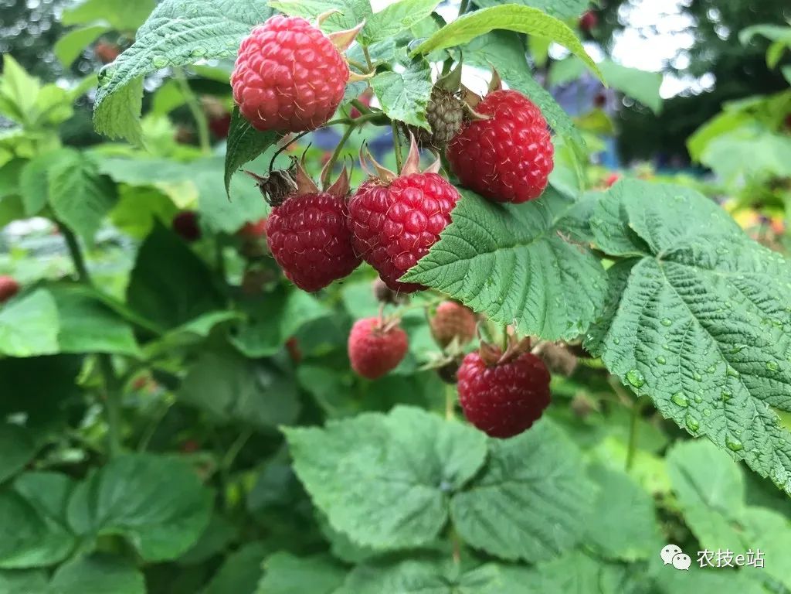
* **true length of the ripe raspberry near (399, 220):** 0.025 m
* **grip width for the green leaf near (517, 265):** 0.033 m
* **the ripe raspberry near (399, 220) grasp width:** 0.017 m
* **true width of the red raspberry near (288, 76):** 0.019 m
